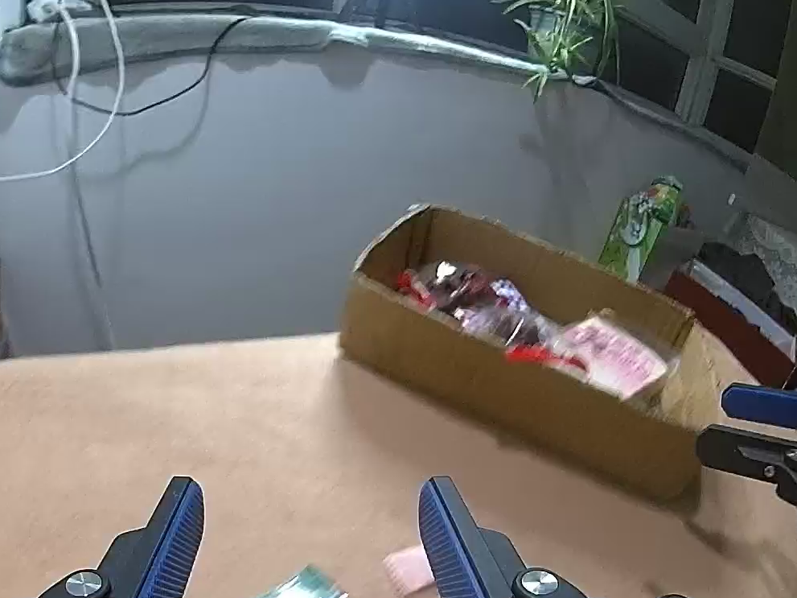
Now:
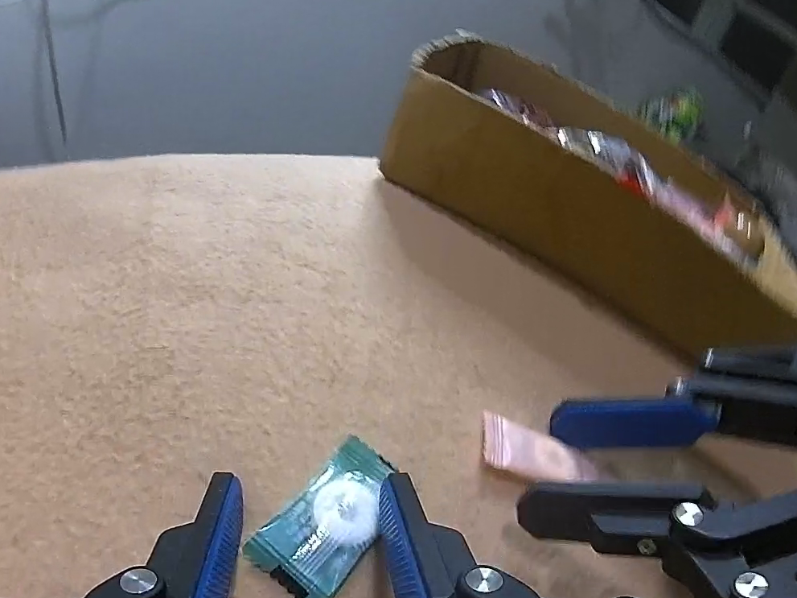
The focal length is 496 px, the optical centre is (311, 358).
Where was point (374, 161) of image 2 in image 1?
[336, 341]
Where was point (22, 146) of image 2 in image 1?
[61, 290]
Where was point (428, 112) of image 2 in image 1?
[365, 309]
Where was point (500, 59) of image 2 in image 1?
[451, 225]
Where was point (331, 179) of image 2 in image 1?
[301, 362]
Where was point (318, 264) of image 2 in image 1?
[285, 436]
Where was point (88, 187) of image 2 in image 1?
[124, 377]
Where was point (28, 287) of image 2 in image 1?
[90, 455]
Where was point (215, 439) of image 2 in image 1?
[211, 556]
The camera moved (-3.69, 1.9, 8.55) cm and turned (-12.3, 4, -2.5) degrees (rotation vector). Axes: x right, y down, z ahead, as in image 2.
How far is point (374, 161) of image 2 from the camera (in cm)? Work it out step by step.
Same point in image 1: (336, 341)
Lens distortion: too large to triangulate
Estimated depth ≈ 24.6 cm
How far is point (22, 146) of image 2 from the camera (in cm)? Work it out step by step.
Same point in image 1: (61, 290)
Lens distortion: too large to triangulate
Estimated depth ≈ 52.6 cm
